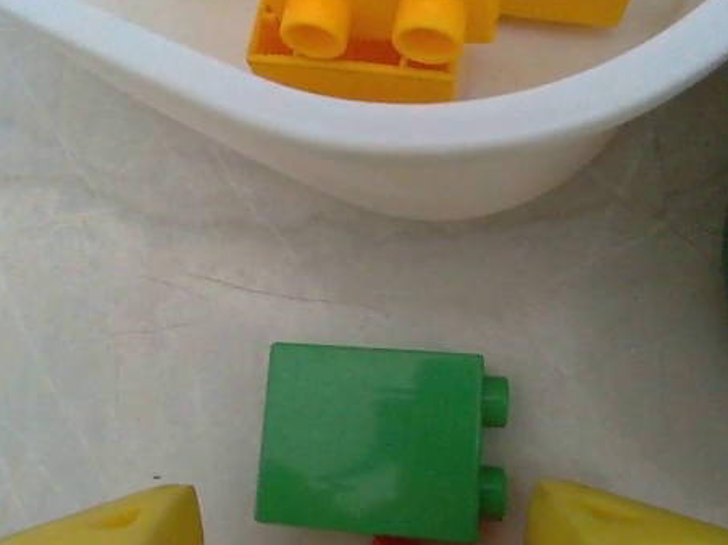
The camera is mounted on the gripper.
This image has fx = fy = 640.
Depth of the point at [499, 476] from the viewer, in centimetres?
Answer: 11.0 centimetres or so.
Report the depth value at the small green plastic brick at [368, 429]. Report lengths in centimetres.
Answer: Estimated at 11.0 centimetres.
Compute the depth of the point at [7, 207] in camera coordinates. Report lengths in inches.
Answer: Maybe 5.8 inches.
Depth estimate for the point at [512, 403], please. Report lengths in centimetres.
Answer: 12.2 centimetres.
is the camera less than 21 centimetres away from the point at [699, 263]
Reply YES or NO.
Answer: YES
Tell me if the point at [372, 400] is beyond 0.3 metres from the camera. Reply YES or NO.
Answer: NO
